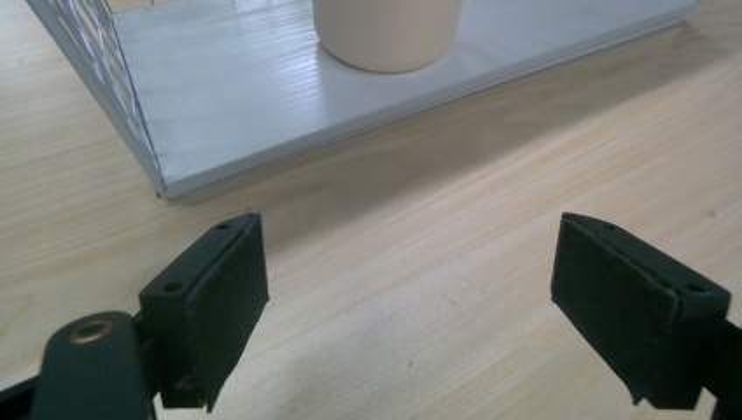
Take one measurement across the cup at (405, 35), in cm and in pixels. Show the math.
Physical size: about 7.7 cm
Edges: (319, 35), (454, 35)
Size in pixels = 454 - 319 = 135 px
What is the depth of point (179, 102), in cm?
19.6
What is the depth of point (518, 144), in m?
0.21
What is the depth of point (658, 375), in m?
0.07
